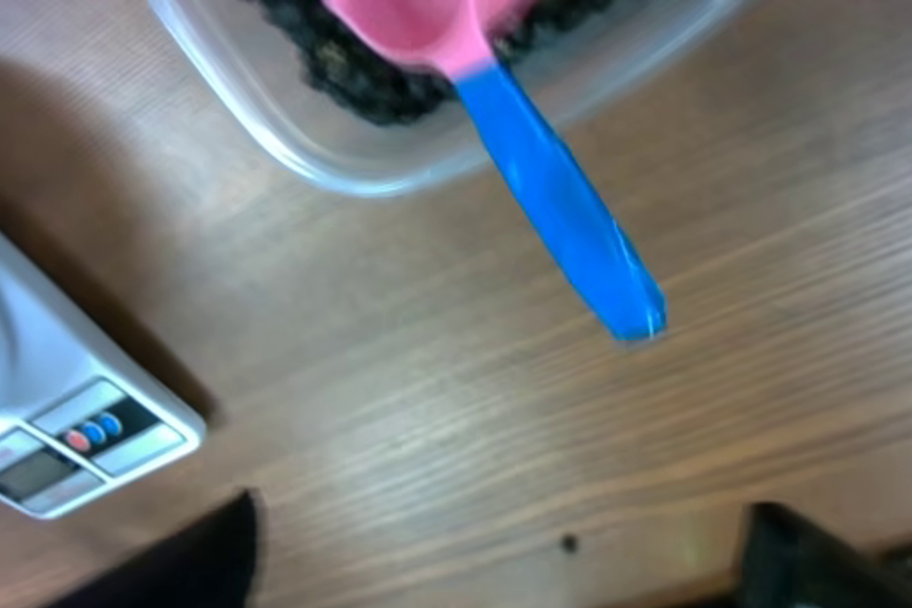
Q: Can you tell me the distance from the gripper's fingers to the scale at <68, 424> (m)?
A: 0.317 m
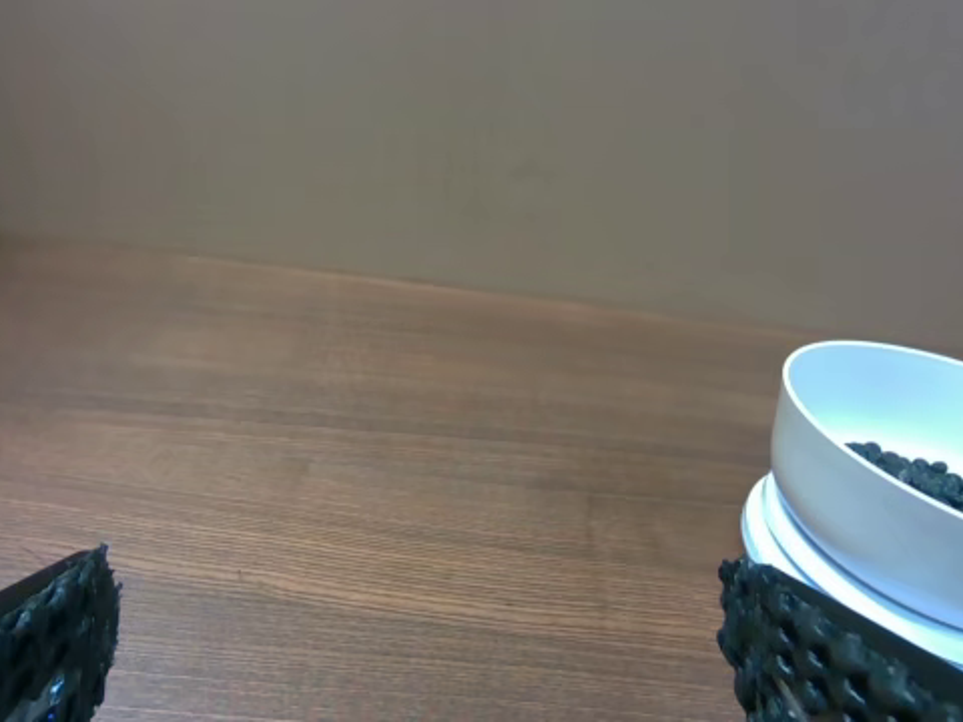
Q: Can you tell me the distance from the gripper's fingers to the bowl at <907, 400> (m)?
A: 0.373 m
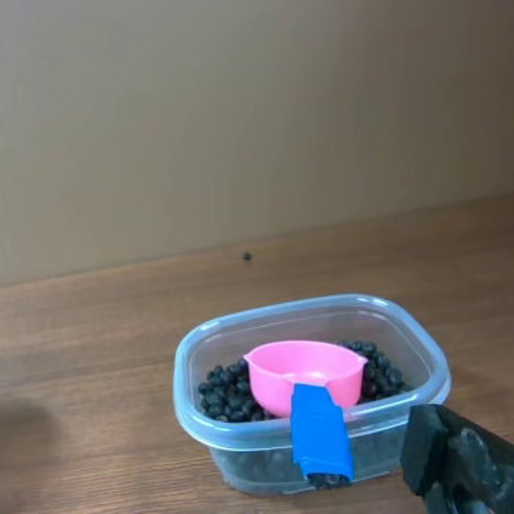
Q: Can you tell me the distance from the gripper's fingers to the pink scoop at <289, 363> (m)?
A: 0.236 m
